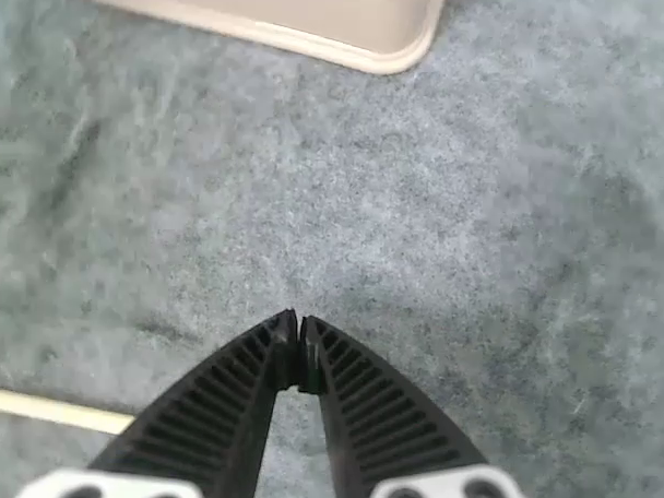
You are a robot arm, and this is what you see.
When pixel (x=248, y=59) and pixel (x=146, y=333) are compared by distance to the camera, the closer is pixel (x=146, y=333).
Pixel (x=173, y=198) is at a depth of 17.1 centimetres.
The camera's distance to pixel (x=32, y=71) comes out to 18.8 centimetres.
The depth of pixel (x=181, y=23) exceeds that of pixel (x=594, y=227) by 2.8 centimetres.
The distance from the camera to pixel (x=615, y=400) is 14.6 centimetres.
The distance from pixel (x=146, y=333) to pixel (x=173, y=198) is 4.7 centimetres.
The straight-line distance between pixel (x=248, y=59) and pixel (x=615, y=400) is 16.9 centimetres.
The estimated distance from pixel (x=594, y=227) to pixel (x=181, y=23) is 16.7 centimetres.
